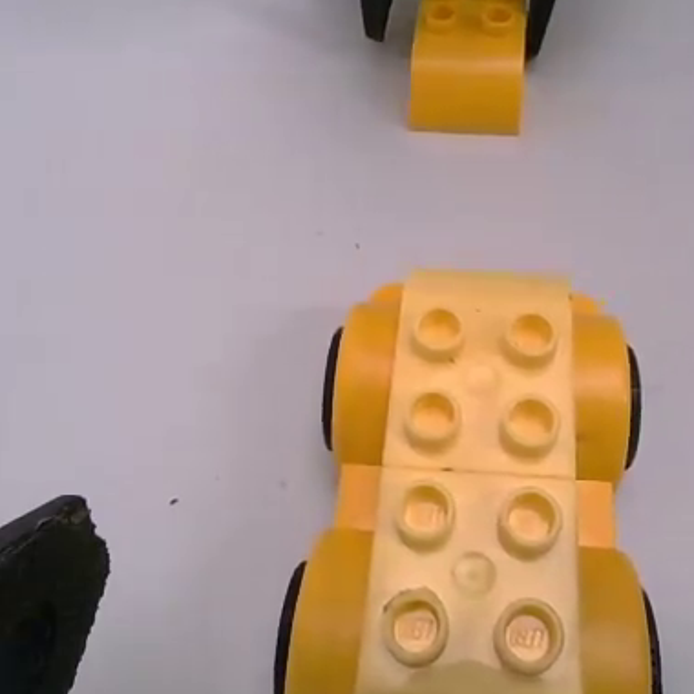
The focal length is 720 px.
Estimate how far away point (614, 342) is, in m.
0.14
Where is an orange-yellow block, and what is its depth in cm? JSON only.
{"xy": [472, 19], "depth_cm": 20.4}
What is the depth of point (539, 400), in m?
0.12
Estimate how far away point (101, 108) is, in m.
0.22
